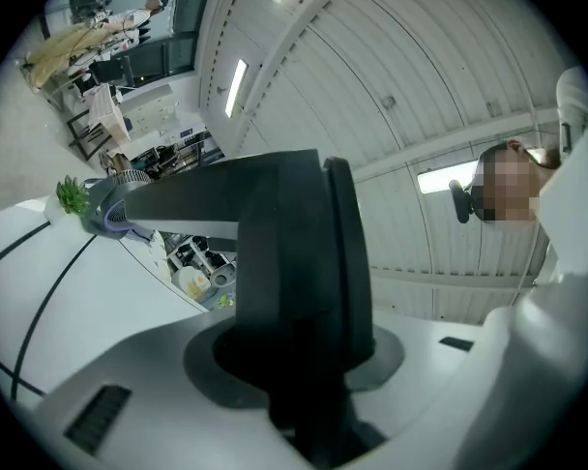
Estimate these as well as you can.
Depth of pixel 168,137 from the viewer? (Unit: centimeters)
290.1 cm
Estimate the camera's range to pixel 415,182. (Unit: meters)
1.315 m
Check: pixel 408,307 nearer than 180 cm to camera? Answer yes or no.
no
